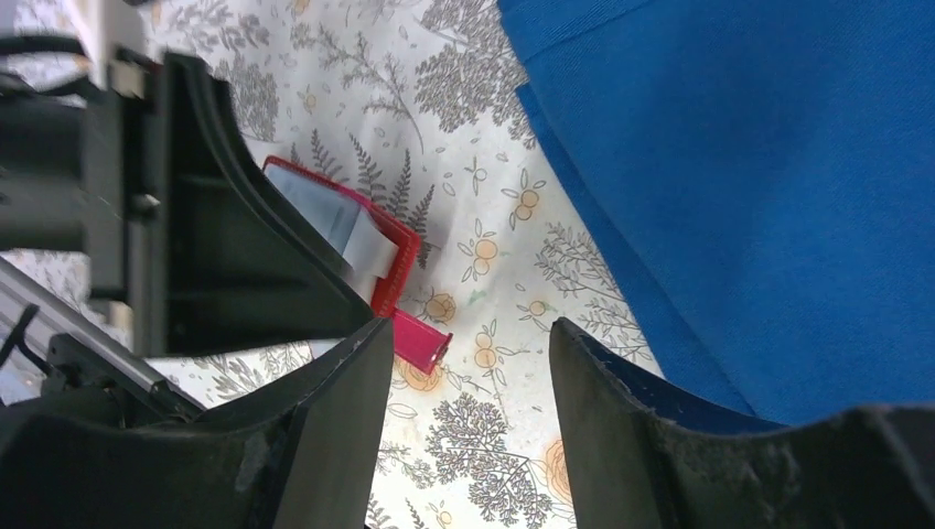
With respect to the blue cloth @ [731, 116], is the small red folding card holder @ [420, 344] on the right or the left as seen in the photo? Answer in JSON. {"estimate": "left"}
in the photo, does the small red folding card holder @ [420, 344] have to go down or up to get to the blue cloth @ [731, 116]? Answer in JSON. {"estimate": "up"}
